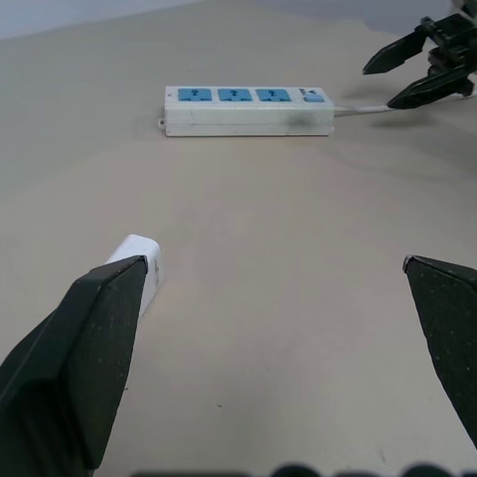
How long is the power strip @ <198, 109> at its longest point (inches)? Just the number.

6.4

